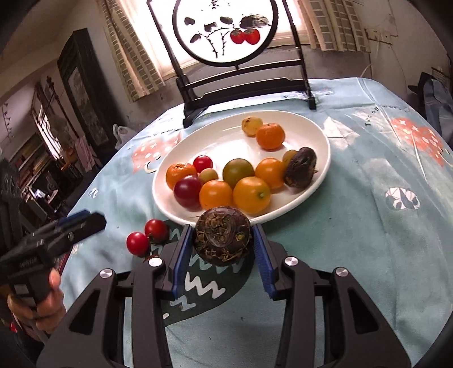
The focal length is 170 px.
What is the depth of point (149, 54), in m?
0.861
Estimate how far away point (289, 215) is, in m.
0.172
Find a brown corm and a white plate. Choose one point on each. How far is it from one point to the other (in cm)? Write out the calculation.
Brown corm: pixel (222, 235), depth ≈ 11.0 cm
White plate: pixel (226, 136), depth ≈ 32.5 cm
Gap across the image ≈ 12.6 cm
Depth gap = 32.5 - 11.0 = 21.5 cm
Straight-line distance = sqrt(gap across the image^2 + depth gap^2) = sqrt(12.6^2 + 21.5^2) = 24.9 cm
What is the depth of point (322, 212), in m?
0.160
